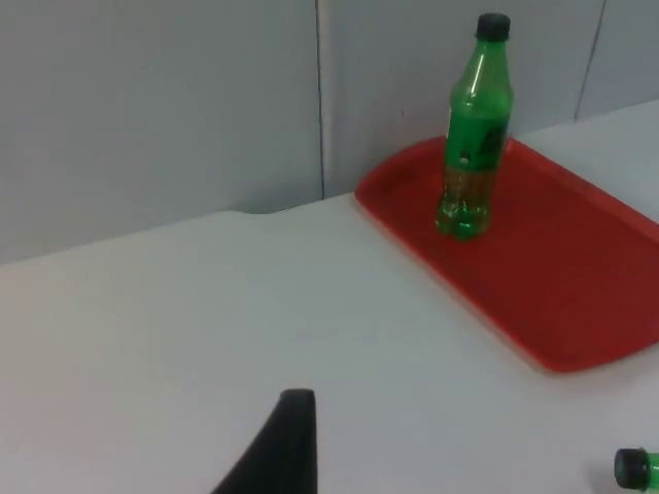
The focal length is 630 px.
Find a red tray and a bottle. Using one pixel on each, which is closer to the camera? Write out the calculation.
Red tray: at (561, 272), depth ≈ 67.4 cm
Bottle: at (481, 97), depth ≈ 60.8 cm
Compare the depths: 60.8 < 67.4
Closer: bottle
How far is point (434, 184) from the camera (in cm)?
80.1
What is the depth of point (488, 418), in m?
0.539
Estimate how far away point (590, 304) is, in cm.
63.7
